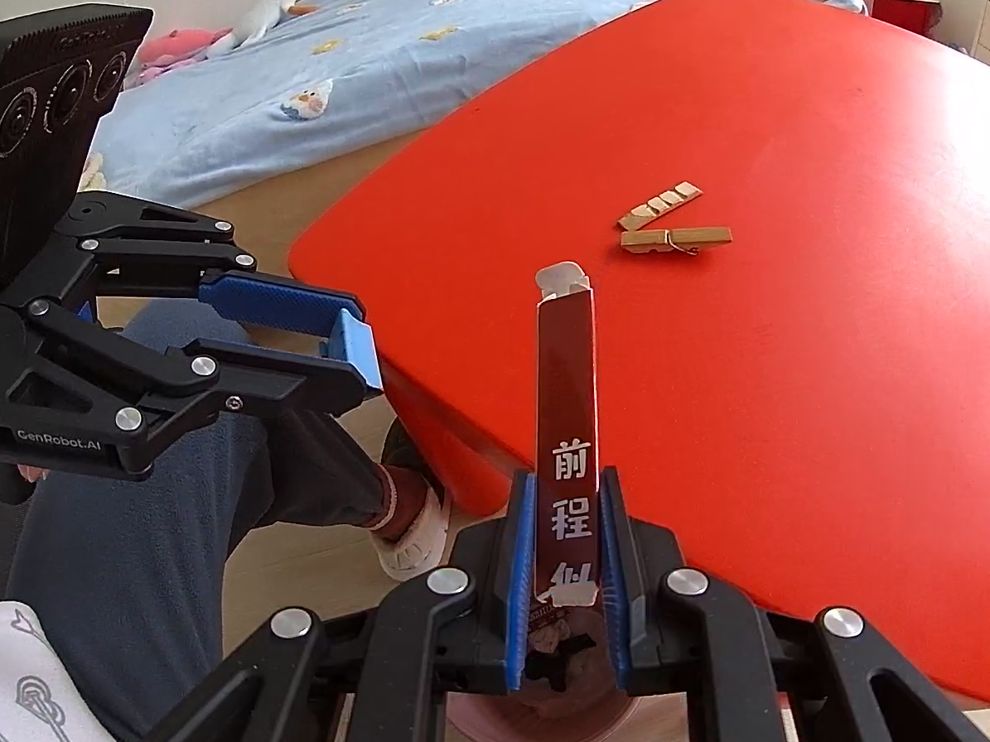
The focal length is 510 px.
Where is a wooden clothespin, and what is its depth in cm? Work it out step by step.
Pixel: (687, 239)
Endpoints: (620, 244), (731, 239)
Span in pixels = √((731 − 620)² + (244 − 239)²) = 111 px
Physical span ≈ 6.0 cm
Depth = focal length × physical span ÷ span in pixels = 510 × 6.0 ÷ 111 = 27.6 cm
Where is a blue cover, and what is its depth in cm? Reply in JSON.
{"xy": [185, 156], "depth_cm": 58.2}
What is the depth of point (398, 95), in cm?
62.3
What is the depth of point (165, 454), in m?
0.227
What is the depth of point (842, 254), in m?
0.255
